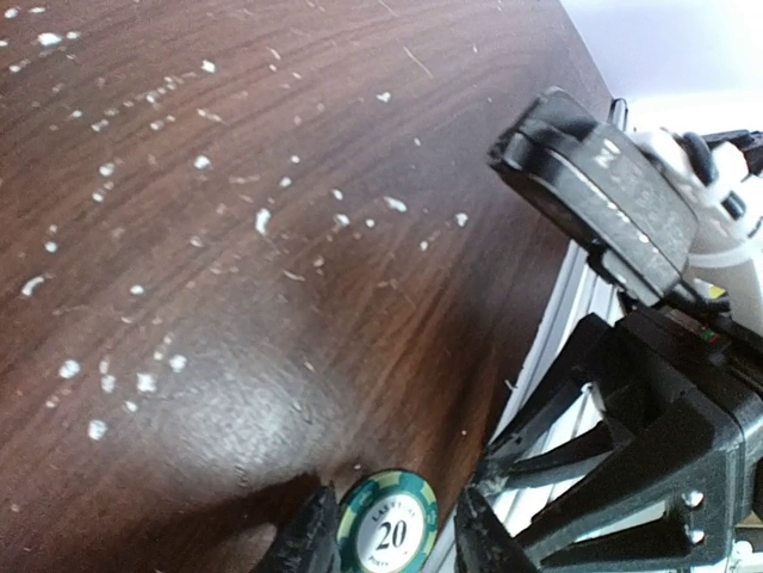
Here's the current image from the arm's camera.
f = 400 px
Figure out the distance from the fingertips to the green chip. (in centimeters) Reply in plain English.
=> The green chip is 1.6 centimetres away.
